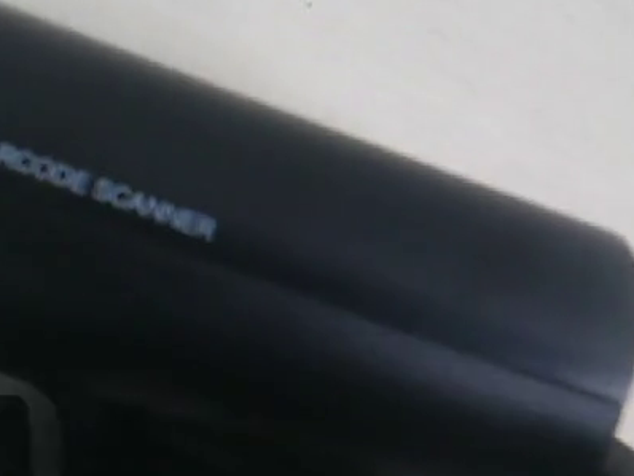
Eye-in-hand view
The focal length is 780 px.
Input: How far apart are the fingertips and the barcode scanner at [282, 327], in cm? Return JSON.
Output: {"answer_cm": 5.0}
